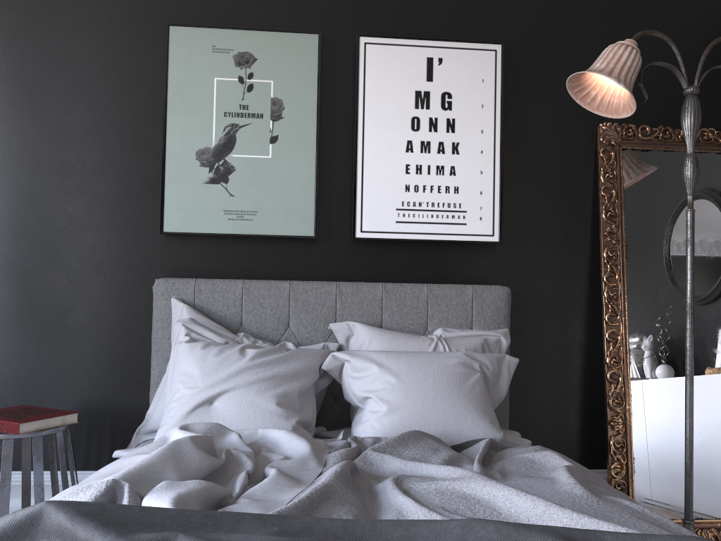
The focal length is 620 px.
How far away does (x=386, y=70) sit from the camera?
3.26 m

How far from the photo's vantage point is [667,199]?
3.36 meters

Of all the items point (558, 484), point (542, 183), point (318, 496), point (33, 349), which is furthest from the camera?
point (542, 183)

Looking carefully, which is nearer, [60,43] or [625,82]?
[625,82]

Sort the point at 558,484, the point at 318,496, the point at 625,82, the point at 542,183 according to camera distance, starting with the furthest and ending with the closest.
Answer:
the point at 542,183, the point at 625,82, the point at 558,484, the point at 318,496

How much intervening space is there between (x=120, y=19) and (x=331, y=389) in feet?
7.13

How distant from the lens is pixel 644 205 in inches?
132

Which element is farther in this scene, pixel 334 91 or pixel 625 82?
pixel 334 91

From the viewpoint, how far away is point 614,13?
135 inches

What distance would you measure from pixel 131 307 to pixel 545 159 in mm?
2310

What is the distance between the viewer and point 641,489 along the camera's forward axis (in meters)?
3.17

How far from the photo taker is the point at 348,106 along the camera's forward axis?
10.8ft

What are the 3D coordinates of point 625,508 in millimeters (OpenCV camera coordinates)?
(698, 595, 1644)

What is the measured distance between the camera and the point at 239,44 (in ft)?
10.5

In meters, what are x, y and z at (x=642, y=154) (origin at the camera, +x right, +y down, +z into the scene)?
(1.53, -0.70, 3.38)

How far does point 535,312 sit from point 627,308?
0.46 metres

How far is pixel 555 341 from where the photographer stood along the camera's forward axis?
335 centimetres

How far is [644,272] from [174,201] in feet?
8.11

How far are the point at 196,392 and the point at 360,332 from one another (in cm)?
85

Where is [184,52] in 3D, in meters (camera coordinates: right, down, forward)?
(-0.89, -1.17, 3.17)

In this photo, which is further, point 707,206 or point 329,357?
point 707,206

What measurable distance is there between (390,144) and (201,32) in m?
1.12

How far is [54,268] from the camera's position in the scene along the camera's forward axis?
124 inches
